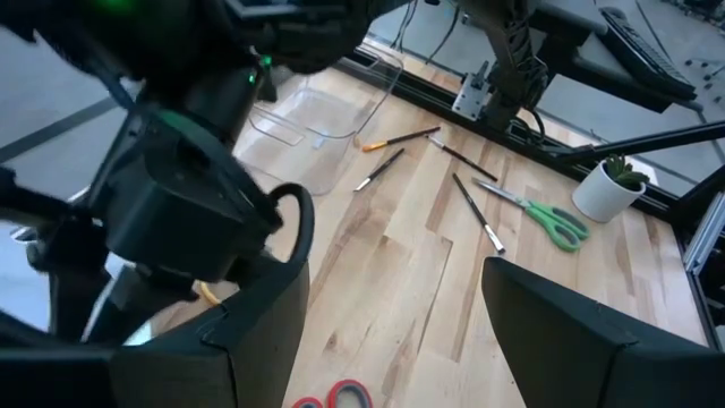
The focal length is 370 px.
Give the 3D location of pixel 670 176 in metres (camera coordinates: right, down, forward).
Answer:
(2.087, -0.217, 2.486)

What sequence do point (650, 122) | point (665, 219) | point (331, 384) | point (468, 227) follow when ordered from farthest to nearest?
point (650, 122)
point (665, 219)
point (468, 227)
point (331, 384)

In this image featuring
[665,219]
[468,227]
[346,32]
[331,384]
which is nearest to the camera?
[346,32]

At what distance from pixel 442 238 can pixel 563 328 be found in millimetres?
418

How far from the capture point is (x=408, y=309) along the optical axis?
15.78 inches

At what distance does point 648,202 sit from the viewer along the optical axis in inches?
25.38

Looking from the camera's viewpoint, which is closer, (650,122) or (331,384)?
(331,384)

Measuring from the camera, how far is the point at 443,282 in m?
0.44

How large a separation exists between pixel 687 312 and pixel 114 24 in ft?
2.29

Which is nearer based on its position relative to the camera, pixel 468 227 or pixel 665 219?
pixel 468 227

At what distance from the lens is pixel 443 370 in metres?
0.36

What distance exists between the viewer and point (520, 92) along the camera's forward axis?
1.930 feet

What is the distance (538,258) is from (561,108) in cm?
252.2

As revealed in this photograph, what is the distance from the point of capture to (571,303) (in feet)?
0.25

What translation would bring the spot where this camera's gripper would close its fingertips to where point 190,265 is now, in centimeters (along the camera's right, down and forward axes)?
(-8.3, 0.5, 4.4)

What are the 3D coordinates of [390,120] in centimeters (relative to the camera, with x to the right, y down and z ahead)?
(4.2, -15.0, 63.3)

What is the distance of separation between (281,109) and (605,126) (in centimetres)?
274.5

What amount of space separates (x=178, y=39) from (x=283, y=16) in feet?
0.17

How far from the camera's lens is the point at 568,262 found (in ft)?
1.69

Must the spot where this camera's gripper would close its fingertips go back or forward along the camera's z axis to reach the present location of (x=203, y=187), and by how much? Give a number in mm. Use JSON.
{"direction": "forward", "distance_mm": 49}

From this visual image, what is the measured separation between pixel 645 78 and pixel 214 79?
1072mm

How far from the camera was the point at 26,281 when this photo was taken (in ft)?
1.05

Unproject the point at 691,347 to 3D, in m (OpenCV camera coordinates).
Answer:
(0.053, 0.023, 0.059)

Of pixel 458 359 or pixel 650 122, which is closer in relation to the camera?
pixel 458 359

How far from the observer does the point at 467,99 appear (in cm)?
70.3

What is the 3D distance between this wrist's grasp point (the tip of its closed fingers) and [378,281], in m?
0.31

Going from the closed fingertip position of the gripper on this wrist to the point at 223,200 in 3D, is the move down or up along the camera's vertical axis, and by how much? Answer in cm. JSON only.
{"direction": "up", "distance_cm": 2.3}
